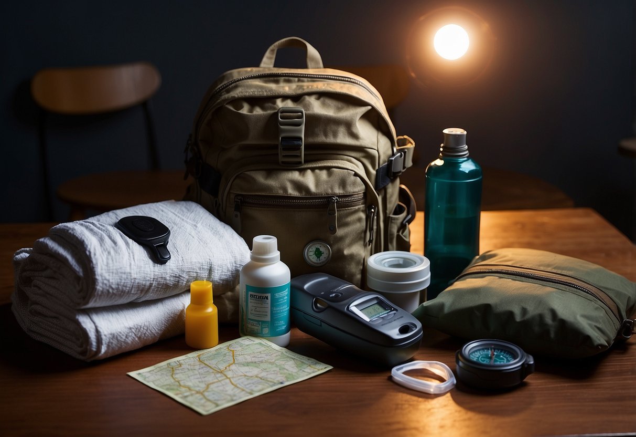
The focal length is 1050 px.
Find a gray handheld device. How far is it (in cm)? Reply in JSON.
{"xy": [354, 319], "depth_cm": 135.0}
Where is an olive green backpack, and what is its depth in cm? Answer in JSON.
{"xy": [302, 163], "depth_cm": 151.5}
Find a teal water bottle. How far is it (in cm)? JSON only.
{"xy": [451, 211], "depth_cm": 156.4}
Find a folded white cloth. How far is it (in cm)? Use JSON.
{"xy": [122, 281], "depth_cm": 133.7}
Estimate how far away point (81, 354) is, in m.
1.36
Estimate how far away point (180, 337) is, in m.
1.44
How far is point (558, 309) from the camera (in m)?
1.36
